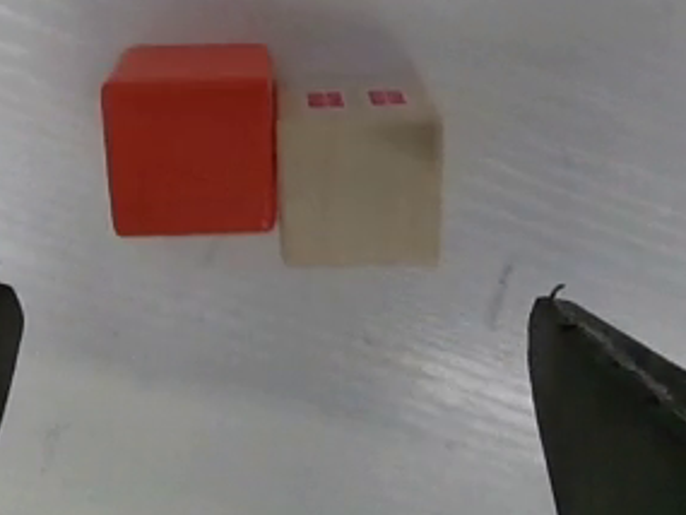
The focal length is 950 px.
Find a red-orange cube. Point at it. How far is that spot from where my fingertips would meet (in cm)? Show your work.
Where the fingertips would meet: pixel (267, 312), depth: about 14.9 cm
Red-orange cube: pixel (186, 107), depth: about 16.6 cm
Ahead = object depth - fingertip depth = 16.6 - 14.9 = 1.7 cm
Right of the fingertips: about -1.5 cm
Down from the fingertips: about -3.4 cm
Total distance = sqrt(ahead^2 + right^2 + down^2) = sqrt(1.7^2 + (-1.5)^2 + (-3.4)^2) = 4.1 cm
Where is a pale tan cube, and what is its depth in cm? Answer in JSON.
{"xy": [362, 143], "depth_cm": 17.0}
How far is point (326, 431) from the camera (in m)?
0.228
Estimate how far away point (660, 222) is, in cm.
21.1
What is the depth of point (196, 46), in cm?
19.1
